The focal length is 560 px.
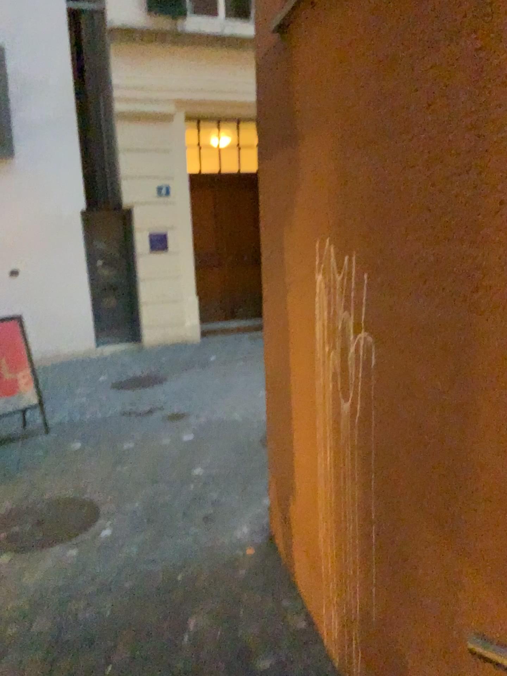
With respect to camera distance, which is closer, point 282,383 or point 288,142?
point 288,142

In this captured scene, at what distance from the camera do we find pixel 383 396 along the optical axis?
158 cm

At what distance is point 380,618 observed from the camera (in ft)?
5.63

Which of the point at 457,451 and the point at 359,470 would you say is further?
the point at 359,470

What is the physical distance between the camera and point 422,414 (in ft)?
4.48

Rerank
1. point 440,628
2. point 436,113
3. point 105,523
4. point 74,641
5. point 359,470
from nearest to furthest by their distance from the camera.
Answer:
point 436,113 < point 440,628 < point 359,470 < point 74,641 < point 105,523

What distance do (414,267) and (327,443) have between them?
902 mm

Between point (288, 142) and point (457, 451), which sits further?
point (288, 142)

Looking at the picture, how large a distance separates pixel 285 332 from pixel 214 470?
6.48 feet

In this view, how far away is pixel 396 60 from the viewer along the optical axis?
137 cm

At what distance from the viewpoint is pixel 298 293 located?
2.28 m

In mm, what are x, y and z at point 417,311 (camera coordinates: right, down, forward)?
(398, -46, 1358)

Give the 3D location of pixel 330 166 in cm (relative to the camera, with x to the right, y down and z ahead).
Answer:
(25, -54, 184)

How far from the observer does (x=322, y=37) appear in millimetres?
1834

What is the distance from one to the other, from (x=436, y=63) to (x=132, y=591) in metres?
2.58

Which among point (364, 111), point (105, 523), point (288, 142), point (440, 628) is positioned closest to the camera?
point (440, 628)

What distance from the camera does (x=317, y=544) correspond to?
2.30 metres

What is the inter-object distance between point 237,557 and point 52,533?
1172mm

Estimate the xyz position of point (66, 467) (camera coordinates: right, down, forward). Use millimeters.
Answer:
(-1452, 1066, 4387)

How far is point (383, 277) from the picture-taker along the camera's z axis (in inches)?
59.9

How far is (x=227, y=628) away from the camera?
2451 millimetres

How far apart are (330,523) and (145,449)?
2.81 m

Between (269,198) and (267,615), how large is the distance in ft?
6.13
